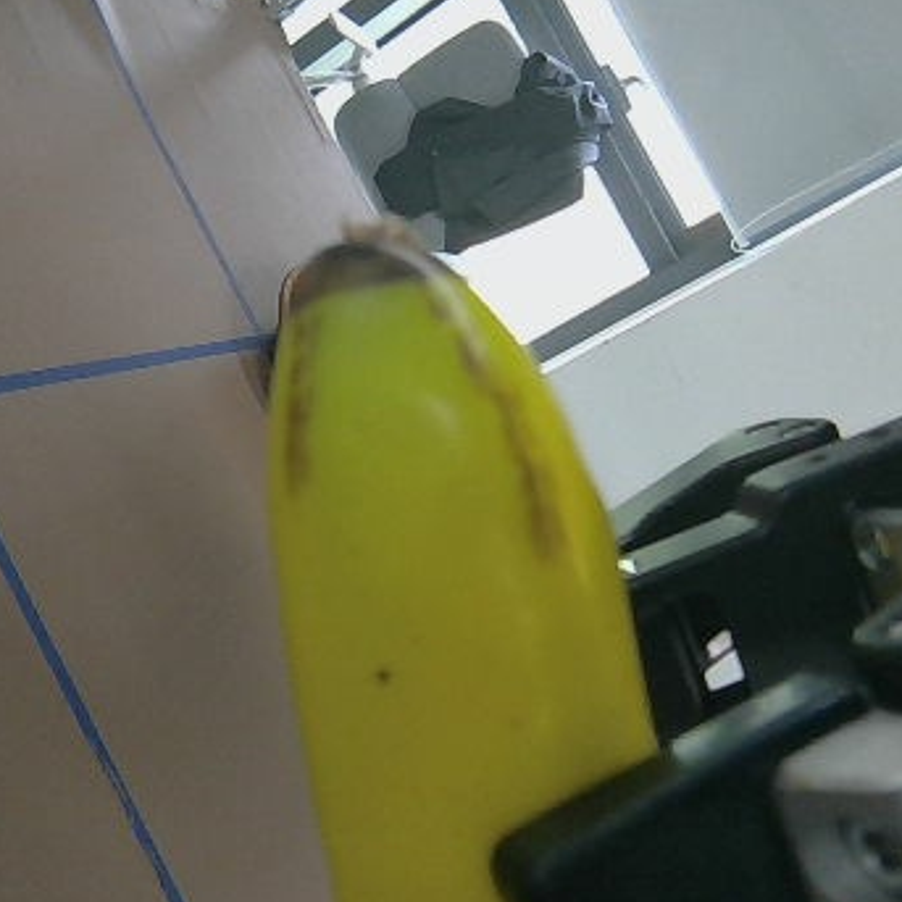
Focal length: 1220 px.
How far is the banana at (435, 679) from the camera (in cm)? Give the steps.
Physical size ≈ 3.6 cm
Opposite edges: (299, 704), (633, 644)
Size in the image = √((633 - 299)² + (704 - 644)²) = 339 px
Depth = focal length · physical size / size in the image = 1220 · 3.6 / 339 = 13.0 cm
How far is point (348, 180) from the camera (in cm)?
136.0
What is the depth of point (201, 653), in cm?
75.6
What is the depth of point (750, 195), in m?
2.368
